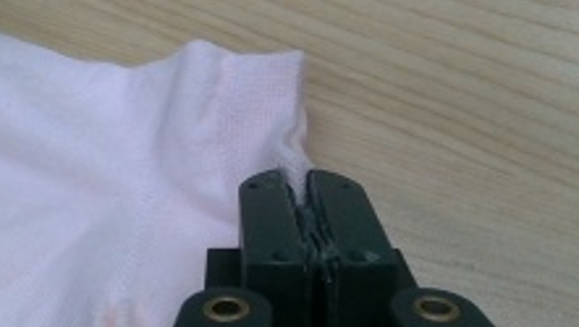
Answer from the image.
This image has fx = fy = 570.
What's the depth of the spot at pixel <273, 213> in this frame?
1: 8.5in
2: 3.5in
3: 5.5in
4: 2.2in

2

Camera-to-spot at pixel <548, 9> range?
1: 6.2in
2: 3.1in

1

What's the as-the-crow-flies distance from the spot at pixel <485, 58> to the spot at pixel <27, 239>?
1: 9.2in
2: 2.4in
3: 4.7in

3

Of the spot at pixel <485, 58> and the spot at pixel <551, 270>, which has the smaller depth?
1: the spot at pixel <551, 270>
2: the spot at pixel <485, 58>

1

Report the depth value at the spot at pixel <27, 239>.
1: 4.6in
2: 2.6in

1

What distance separates the spot at pixel <205, 24> from the spot at pixel <323, 40>?
1: 0.8in
2: 2.6in
3: 0.4in
4: 1.4in

4

the depth at the spot at pixel <205, 24>?
1: 3.7in
2: 12.2in
3: 22.2in
4: 6.7in

4

